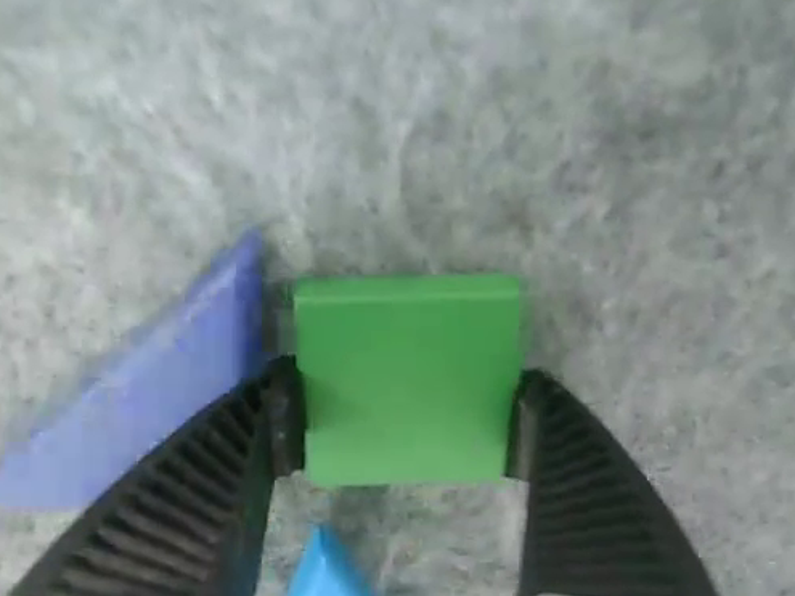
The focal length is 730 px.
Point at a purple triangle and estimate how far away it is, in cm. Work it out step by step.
Position in the image: (132, 394)
Edge pixels: (20, 507), (263, 291)
Apparent size = sqrt((263 - 20)**2 + (507 - 291)**2) = 325 px
Physical size ~ 5.6 cm
Distance from the camera = focal length * physical size / apparent size = 730 * 5.6 / 325 = 12.6 cm
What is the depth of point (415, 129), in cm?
10.9
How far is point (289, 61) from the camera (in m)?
0.106
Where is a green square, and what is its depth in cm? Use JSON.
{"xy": [407, 371], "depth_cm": 11.2}
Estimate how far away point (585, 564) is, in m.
0.084
